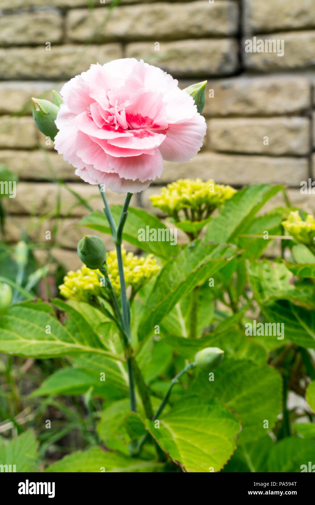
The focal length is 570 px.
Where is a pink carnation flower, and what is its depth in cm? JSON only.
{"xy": [126, 125], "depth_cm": 23.5}
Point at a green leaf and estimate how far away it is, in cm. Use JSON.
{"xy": [102, 463], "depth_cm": 30.4}
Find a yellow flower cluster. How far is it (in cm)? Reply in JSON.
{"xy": [93, 283], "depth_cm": 29.1}
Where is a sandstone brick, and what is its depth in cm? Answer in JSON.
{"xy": [238, 169], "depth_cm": 70.1}
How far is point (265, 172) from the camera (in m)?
0.692
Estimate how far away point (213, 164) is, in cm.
70.5
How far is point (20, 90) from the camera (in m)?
0.746
